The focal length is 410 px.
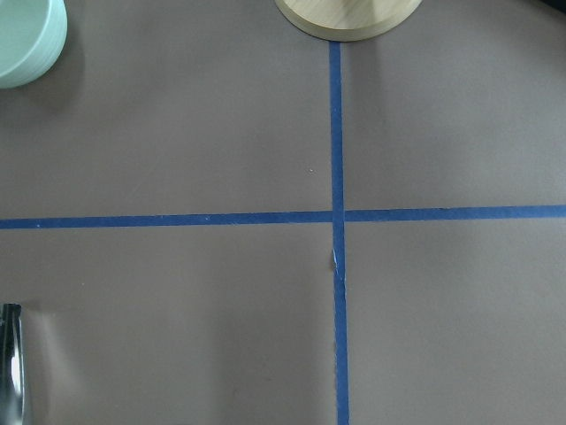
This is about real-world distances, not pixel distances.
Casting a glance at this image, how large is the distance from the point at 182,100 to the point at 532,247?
331 mm

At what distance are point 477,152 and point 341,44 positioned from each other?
152 millimetres

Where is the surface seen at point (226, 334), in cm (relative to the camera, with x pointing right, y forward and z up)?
(-5.0, 36.0, -10.8)

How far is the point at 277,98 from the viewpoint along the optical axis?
14.70 inches

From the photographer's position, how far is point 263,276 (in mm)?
360

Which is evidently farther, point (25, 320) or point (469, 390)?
point (25, 320)

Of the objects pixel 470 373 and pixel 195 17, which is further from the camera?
pixel 195 17

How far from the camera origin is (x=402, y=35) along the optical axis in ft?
1.191

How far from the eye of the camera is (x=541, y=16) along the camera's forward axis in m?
0.348

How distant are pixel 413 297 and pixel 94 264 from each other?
290 millimetres

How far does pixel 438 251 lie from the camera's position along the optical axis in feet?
1.122

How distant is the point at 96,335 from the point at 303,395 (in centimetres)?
19.6

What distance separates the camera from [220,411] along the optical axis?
1.165ft

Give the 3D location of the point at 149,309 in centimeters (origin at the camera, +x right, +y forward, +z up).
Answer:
(-12.2, 37.2, -8.9)

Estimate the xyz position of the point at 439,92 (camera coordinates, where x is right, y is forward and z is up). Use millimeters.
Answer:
(135, 354, 103)

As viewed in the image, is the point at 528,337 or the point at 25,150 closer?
the point at 528,337

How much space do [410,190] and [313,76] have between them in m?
0.134

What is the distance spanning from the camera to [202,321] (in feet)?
1.195

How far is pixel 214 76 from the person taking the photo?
384 mm

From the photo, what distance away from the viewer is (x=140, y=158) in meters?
0.387

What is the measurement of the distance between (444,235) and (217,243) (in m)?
0.197
